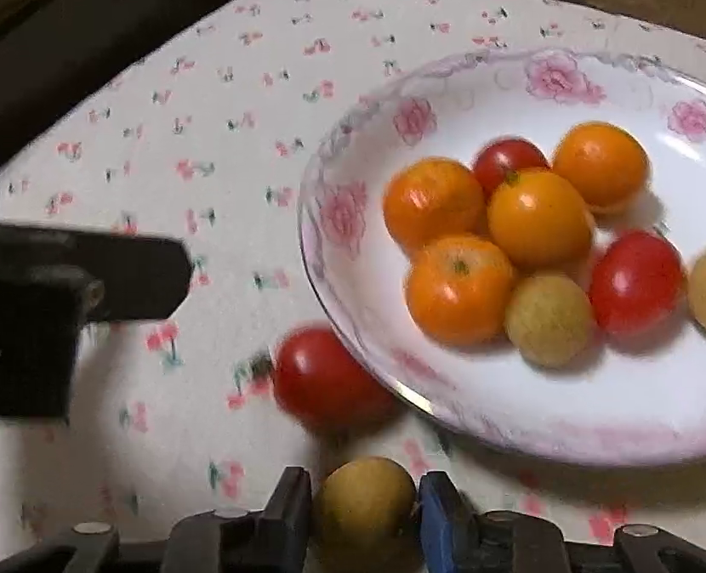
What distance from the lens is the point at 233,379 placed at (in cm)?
20.6

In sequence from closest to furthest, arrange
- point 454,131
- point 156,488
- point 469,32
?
point 156,488 < point 454,131 < point 469,32

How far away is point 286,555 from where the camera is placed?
3.83 inches

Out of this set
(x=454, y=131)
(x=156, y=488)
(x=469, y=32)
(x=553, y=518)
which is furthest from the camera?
(x=469, y=32)

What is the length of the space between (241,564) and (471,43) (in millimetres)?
299

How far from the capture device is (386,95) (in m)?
0.24

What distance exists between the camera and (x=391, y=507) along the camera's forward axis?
0.13 m

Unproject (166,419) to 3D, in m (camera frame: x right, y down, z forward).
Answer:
(-0.062, 0.043, 0.199)

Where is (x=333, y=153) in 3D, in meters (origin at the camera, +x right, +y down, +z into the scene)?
(-0.007, -0.047, 0.221)

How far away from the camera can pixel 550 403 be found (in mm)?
175

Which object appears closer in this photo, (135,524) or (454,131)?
(135,524)

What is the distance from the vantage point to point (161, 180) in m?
0.28

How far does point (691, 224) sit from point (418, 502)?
15.1cm

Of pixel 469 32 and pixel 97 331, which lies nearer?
pixel 97 331

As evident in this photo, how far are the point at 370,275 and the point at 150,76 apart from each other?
22.0 cm

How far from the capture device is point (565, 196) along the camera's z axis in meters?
0.18

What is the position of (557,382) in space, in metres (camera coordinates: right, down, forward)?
(0.061, 0.028, 0.180)

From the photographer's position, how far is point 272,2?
0.39 m

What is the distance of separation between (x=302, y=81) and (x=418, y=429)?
0.671 feet

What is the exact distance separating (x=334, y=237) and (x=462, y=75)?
99 millimetres

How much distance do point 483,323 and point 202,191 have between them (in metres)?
0.14

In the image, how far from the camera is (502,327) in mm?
184
